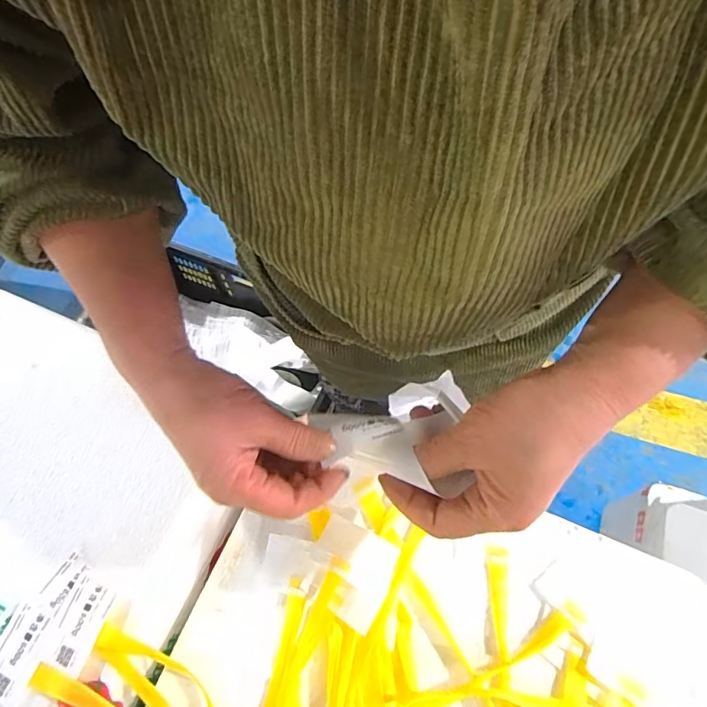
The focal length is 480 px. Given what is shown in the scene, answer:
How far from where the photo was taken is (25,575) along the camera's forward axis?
0.37 m

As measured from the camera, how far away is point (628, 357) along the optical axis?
0.25m

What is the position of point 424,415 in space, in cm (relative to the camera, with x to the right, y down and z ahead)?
(4.6, 4.0, 31.9)

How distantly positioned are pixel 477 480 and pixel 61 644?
330 mm

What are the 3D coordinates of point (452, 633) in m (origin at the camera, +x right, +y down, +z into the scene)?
(0.072, 0.207, 0.362)

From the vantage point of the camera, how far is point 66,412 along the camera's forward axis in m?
0.44

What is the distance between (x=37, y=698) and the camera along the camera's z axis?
0.34 metres

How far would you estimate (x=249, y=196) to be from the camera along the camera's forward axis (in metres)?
0.22

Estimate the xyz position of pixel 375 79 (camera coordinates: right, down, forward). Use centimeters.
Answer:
(0.6, -8.4, 14.7)

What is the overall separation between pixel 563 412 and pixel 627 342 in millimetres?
48

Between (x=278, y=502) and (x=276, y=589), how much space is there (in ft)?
0.41

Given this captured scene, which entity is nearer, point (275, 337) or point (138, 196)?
point (138, 196)

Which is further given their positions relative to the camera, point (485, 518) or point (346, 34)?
point (485, 518)

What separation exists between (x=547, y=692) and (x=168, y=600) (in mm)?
286

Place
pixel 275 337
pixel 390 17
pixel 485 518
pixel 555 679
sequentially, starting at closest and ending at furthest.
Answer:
1. pixel 390 17
2. pixel 485 518
3. pixel 555 679
4. pixel 275 337

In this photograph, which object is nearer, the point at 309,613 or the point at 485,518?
the point at 485,518

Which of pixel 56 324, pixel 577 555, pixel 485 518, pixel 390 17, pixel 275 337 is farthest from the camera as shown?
pixel 275 337

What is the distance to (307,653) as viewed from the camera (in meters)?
0.34

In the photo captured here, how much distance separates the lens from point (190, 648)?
0.36 m

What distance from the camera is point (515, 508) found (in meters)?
0.26

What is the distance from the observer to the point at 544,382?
0.856ft

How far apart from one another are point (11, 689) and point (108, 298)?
0.30 meters

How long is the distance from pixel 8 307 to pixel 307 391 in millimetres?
732
